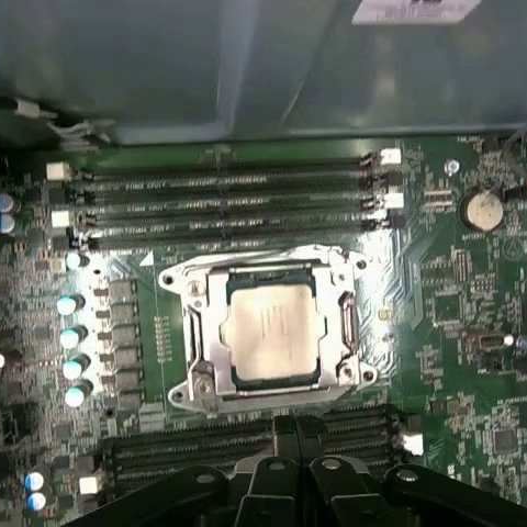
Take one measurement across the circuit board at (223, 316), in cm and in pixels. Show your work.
Real size ≈ 15.3 cm
Opposite edges: (217, 145), (230, 467)
Apparent size = √((230 − 217)² + (467 − 145)²) = 322 px
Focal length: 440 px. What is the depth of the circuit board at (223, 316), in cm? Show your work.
Distance = focal length × real size / apparent size = 440 × 15.3 / 322 = 20.9 cm
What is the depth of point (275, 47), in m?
0.122
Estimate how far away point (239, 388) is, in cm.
20.7
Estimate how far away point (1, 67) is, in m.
0.129
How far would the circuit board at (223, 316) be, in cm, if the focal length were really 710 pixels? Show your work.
Distance = focal length × real size / apparent size = 710 × 15.3 / 322 = 33.7 cm
